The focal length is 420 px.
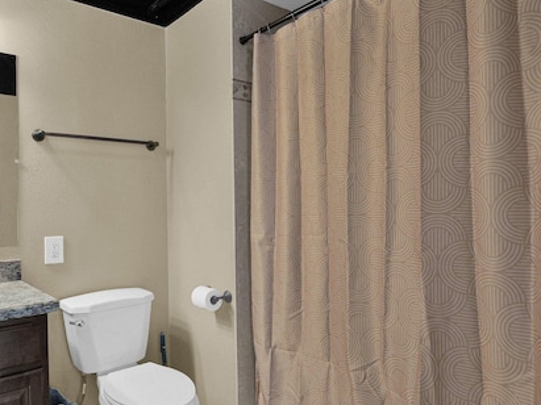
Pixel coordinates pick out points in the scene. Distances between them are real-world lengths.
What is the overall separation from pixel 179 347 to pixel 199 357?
6.9 inches

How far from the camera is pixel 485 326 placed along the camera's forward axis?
1205 millimetres

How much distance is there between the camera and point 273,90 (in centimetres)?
191

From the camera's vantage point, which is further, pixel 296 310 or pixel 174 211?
pixel 174 211

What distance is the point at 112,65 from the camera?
7.06ft

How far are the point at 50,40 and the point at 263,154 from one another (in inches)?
46.2

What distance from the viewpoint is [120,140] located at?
212 cm

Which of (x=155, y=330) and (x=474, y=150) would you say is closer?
(x=474, y=150)

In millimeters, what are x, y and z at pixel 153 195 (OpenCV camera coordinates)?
(-658, -40, 2287)

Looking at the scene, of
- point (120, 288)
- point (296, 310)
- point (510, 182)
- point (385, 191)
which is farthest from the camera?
point (120, 288)

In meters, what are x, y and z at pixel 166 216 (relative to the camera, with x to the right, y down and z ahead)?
(-0.60, 0.08, 2.35)

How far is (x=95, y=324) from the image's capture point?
181cm

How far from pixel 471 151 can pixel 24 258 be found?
71.9 inches

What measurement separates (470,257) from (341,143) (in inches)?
22.7

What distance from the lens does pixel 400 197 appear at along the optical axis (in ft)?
4.70

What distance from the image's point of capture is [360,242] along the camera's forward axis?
1.55m

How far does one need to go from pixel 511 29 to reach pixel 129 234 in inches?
71.3

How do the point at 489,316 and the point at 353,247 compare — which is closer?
the point at 489,316

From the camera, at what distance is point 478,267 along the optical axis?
122 centimetres

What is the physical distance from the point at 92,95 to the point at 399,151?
151 centimetres

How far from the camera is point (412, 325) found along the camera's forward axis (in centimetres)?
137

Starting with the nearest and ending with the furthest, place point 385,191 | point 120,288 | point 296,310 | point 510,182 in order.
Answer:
point 510,182
point 385,191
point 296,310
point 120,288

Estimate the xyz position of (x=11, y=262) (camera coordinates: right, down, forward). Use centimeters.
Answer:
(-117, 27, 176)
